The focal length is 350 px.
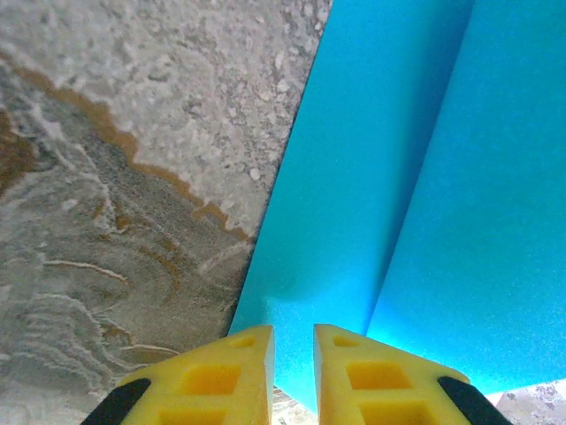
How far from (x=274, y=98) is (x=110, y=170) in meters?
0.031

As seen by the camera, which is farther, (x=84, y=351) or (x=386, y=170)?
(x=386, y=170)

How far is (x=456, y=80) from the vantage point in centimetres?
9.1

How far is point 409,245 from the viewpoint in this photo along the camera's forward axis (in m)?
0.115

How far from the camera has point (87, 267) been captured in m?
0.061

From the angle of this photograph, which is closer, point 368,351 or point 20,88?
point 20,88

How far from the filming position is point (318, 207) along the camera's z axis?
0.088 m

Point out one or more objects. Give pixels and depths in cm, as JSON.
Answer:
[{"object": "paper", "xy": [398, 177], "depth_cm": 10.2}]

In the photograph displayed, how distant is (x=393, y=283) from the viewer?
0.408 ft

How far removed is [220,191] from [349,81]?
0.036 metres

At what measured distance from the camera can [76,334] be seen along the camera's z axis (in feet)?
0.219

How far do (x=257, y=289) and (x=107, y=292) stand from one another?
3.7cm

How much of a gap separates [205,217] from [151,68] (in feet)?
0.097

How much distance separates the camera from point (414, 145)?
99 millimetres

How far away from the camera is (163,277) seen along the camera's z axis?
0.072 metres

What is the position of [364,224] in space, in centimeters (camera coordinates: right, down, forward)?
(2.3, 0.3, 10.3)

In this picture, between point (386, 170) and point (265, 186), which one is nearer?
point (265, 186)

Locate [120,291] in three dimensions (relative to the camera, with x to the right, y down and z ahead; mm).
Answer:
(-33, 15, 68)
